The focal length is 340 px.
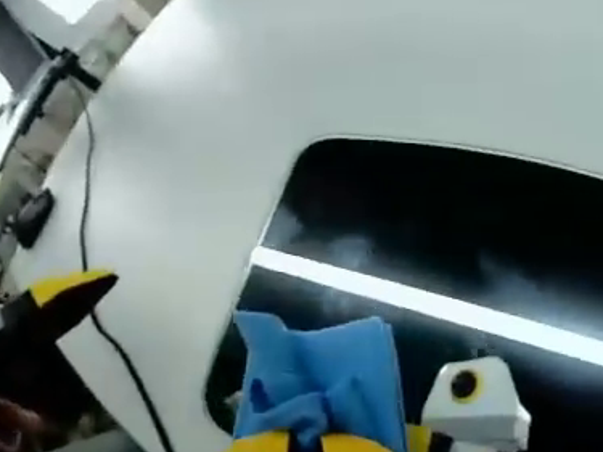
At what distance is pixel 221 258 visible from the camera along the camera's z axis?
192mm

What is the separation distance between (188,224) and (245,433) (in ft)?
0.494

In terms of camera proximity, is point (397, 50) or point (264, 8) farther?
point (264, 8)

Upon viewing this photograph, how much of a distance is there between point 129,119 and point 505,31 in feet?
1.289

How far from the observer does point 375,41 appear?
8.55 inches

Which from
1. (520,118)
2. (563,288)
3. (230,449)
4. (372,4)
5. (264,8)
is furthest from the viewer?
(264,8)

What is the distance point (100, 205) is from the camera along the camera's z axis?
307 mm

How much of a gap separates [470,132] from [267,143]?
0.404 feet

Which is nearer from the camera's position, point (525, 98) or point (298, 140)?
point (525, 98)

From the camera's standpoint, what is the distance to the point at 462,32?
187mm

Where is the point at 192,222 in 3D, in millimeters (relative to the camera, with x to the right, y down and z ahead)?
(-72, -3, 218)

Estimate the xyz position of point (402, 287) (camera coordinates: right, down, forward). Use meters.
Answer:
(0.042, 0.024, 0.133)

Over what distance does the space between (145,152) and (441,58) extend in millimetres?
264

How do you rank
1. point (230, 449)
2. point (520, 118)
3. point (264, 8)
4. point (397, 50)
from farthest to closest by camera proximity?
1. point (264, 8)
2. point (397, 50)
3. point (520, 118)
4. point (230, 449)

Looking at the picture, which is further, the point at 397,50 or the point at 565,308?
the point at 397,50

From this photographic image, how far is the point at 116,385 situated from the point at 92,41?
4.834 meters

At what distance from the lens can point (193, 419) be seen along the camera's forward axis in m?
0.155

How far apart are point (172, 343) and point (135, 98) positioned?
34.5 cm

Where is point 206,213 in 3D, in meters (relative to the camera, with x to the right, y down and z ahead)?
(-0.061, -0.009, 0.214)

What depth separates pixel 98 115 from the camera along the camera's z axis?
1.515 ft

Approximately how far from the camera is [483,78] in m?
0.165

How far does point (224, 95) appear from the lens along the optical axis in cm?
27.1

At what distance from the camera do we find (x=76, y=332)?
244 mm
